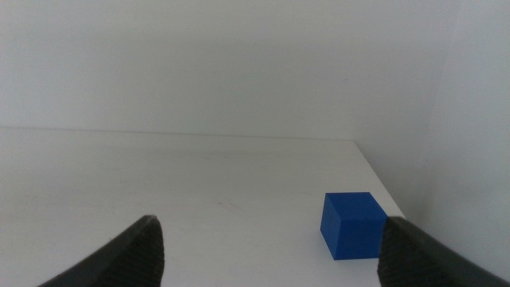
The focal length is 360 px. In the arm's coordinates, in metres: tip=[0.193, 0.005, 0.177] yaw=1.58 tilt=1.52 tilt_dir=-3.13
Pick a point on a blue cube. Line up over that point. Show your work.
Blue cube: at (355, 216)
Where the gripper would land: below the picture
Error right in the picture ≈ 0.102 m
Error up in the picture ≈ 0.207 m
Picture right, in the arm's axes = (cos(yaw), sin(yaw)) = (cos(1.58), sin(1.58)) = (-0.009, 1.000)
Picture up, in the arm's axes = (-sin(yaw), cos(yaw)) = (-1.000, -0.009)
Move = error right × picture right + error up × picture up = 0.102 × (-0.009, 1.000) + 0.207 × (-1.000, -0.009) = (-0.208, 0.100) m
Target = tip + move = (0.193, 0.005) + (-0.208, 0.100) = (-0.015, 0.105) m
Length of the move = √((-0.208)² + 0.100²) = 0.231 m
Already lined up (within 0.02 m)? 0.231 ≥ 0.02, so no
